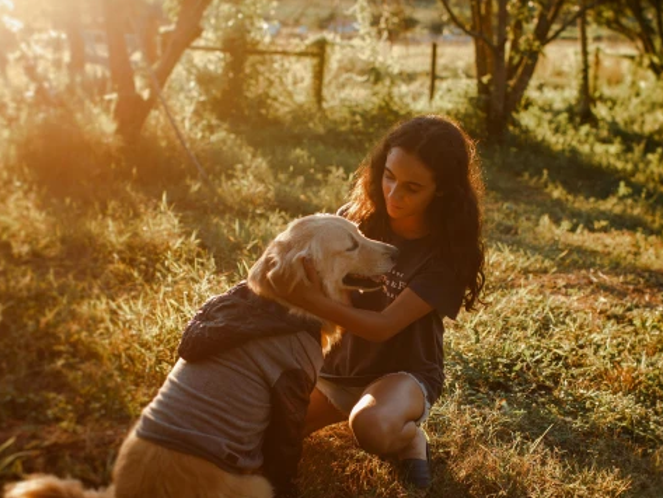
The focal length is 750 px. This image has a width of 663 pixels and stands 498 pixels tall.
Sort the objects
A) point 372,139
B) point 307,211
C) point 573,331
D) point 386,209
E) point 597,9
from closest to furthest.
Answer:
point 386,209 → point 573,331 → point 307,211 → point 372,139 → point 597,9

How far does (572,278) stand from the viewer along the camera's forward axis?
19.2 feet

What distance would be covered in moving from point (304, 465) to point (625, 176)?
8415mm

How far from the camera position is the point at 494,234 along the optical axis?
6765 mm

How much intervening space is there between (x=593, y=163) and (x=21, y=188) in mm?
7561

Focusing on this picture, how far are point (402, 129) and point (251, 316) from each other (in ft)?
3.55

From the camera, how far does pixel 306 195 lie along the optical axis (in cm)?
682

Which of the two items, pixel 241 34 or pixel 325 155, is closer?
pixel 325 155

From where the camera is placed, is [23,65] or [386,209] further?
[23,65]

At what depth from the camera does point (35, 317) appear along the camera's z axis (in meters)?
4.11

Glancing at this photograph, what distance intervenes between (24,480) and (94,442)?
0.34 m

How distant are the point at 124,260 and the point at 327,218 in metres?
2.60

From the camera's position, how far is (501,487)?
320 cm

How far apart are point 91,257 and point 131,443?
9.57 feet

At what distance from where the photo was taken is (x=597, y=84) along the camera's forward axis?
57.2 ft

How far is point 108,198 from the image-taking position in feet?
20.9

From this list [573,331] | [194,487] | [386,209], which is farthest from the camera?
[573,331]

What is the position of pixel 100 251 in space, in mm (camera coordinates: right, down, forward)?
(-1555, 23, 5167)

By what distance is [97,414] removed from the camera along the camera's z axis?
3.30 m

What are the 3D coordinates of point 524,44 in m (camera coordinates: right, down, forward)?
(2.80, -2.96, 10.72)

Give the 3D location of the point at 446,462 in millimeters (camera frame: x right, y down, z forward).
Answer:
(523, 970, 3332)

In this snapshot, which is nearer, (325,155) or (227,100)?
(325,155)

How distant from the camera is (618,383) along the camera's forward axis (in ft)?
13.8
